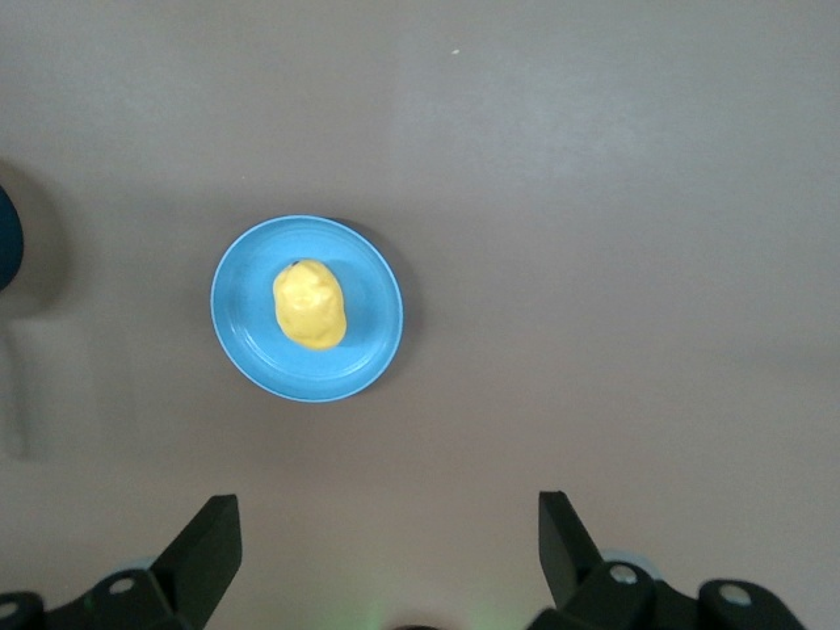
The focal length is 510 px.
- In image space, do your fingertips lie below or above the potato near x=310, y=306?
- below
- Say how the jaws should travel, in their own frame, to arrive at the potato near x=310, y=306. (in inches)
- left by 3.6 inches / up by 1.3 inches / forward by 12.7 inches
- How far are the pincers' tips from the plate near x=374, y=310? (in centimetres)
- 36.6 centimetres
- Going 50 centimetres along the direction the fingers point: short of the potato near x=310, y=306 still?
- no
